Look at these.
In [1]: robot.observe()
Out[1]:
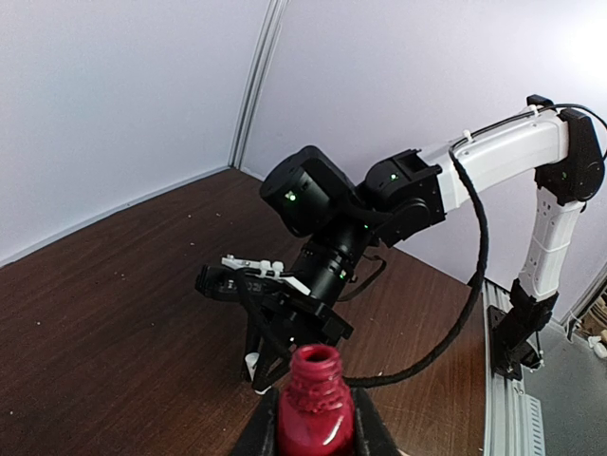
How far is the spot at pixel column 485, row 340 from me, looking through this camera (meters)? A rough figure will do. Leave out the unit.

0.53

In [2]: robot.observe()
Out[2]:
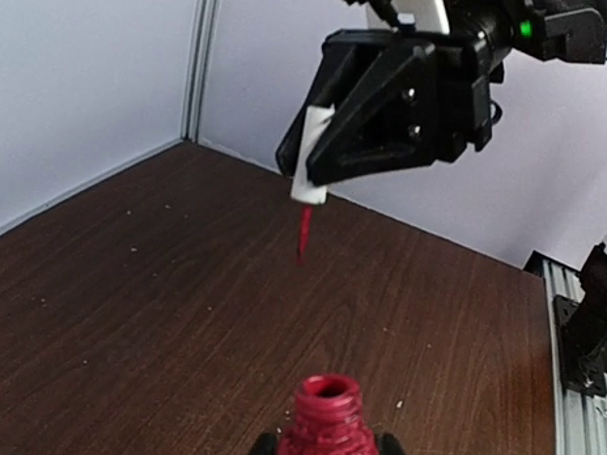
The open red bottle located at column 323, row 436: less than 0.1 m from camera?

Yep.

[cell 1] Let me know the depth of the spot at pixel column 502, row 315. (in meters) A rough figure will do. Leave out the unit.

0.60

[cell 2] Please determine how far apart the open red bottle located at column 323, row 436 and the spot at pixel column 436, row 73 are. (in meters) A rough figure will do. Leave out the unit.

0.19

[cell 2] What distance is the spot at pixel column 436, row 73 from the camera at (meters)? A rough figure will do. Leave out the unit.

0.21

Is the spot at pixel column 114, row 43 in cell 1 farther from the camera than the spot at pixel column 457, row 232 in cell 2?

Nope.

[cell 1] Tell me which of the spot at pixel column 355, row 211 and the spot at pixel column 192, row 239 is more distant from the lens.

spot at pixel column 192, row 239

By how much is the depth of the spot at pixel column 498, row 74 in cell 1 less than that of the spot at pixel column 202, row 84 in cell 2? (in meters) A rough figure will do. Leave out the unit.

0.29

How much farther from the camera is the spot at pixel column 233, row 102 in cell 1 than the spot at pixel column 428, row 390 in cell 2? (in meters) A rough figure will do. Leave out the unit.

0.32

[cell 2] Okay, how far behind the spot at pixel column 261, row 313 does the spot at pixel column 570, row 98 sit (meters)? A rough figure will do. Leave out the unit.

0.11

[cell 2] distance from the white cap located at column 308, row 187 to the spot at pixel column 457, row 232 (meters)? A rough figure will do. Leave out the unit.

0.63

